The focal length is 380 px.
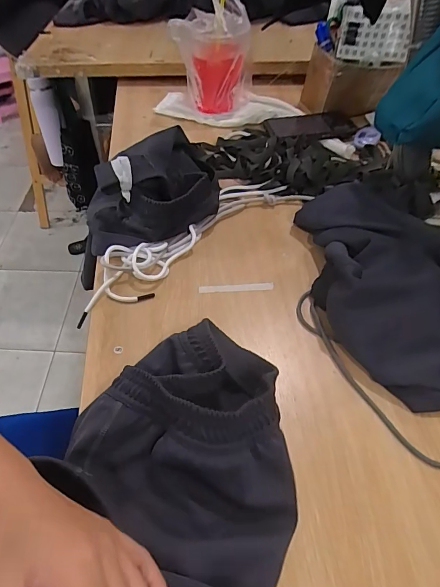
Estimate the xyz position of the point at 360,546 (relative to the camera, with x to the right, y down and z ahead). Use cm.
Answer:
(12.0, 21.9, 32.7)

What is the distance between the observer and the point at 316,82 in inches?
32.20

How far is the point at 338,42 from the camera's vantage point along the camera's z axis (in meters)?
0.767

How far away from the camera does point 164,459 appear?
0.307 metres

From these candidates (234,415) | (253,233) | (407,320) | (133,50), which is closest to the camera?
(234,415)

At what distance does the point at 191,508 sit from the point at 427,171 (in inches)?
22.93

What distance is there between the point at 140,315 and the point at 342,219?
296mm

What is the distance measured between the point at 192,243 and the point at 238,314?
0.137 m

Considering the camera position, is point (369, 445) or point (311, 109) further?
point (311, 109)

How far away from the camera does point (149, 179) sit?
0.534m

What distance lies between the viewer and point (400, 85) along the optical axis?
52.1 centimetres

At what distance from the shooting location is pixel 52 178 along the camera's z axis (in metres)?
1.586

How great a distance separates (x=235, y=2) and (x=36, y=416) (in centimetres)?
79.2

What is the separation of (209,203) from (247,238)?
0.250 feet

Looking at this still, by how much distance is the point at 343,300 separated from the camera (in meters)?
0.439

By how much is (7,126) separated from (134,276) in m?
2.466

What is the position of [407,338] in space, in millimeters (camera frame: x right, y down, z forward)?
(197, 52, 437)

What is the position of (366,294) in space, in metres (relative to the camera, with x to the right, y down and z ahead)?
(0.156, 0.004, 0.444)

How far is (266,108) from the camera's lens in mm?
843

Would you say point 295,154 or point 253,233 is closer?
point 253,233

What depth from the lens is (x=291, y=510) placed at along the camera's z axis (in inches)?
11.82

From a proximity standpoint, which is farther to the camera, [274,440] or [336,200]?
[336,200]

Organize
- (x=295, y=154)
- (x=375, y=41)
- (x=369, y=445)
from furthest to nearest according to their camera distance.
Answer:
(x=375, y=41)
(x=295, y=154)
(x=369, y=445)
